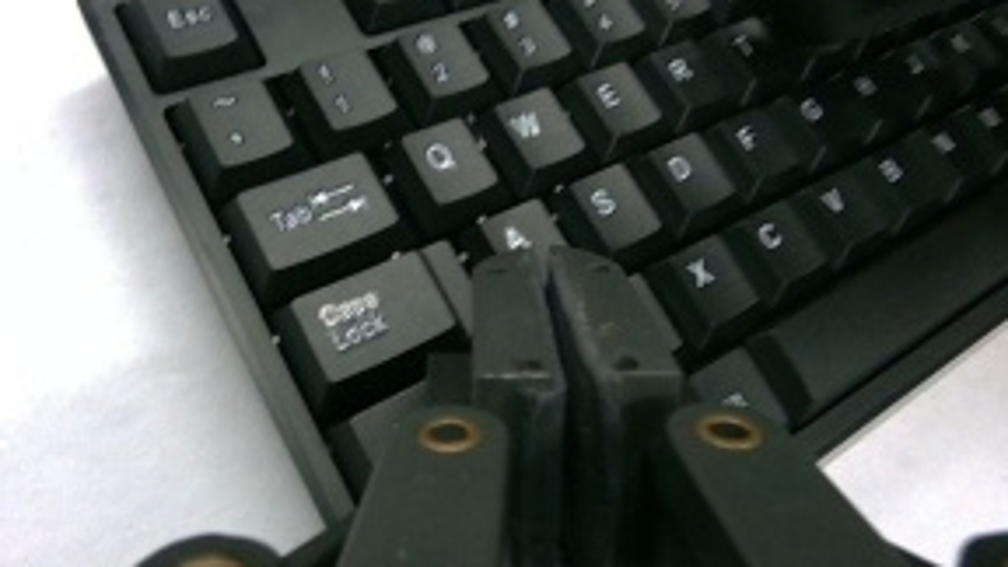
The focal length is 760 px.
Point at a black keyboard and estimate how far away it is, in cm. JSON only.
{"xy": [439, 92], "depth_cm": 13.3}
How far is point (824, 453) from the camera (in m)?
0.131
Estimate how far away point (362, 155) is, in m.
0.125
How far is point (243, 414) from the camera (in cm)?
12.3
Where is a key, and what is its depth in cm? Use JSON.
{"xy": [313, 225], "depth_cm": 11.8}
